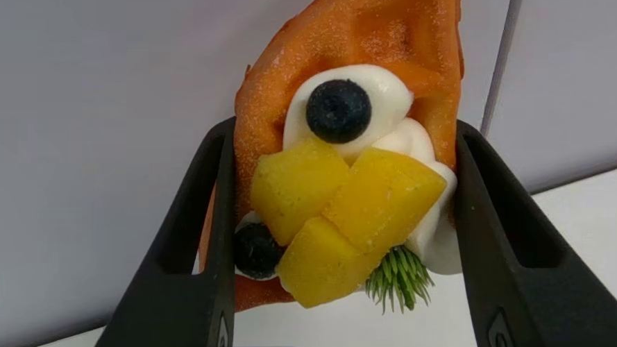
Q1. nearer the camera? pixel <382, 29> or pixel <461, 308>
A1. From the camera's viewpoint, the closer of pixel <382, 29> and pixel <461, 308> is pixel <382, 29>.

Q2. how far away is pixel <205, 75> from the camera in this shot
A2. Pixel <205, 75> lies at roughly 0.171 m from the camera.

Q3. Camera-to-pixel <444, 316> range?
A3. Seen from the camera, pixel <444, 316> lies at a depth of 0.271 m.

Q4. What distance is the triangle bread at <377, 28> from the camera at?
A4. The triangle bread at <377, 28> sits 0.111 m from the camera.

Q5. distance camera pixel <35, 230>
A5. Seen from the camera, pixel <35, 230> lies at a depth of 0.228 m.

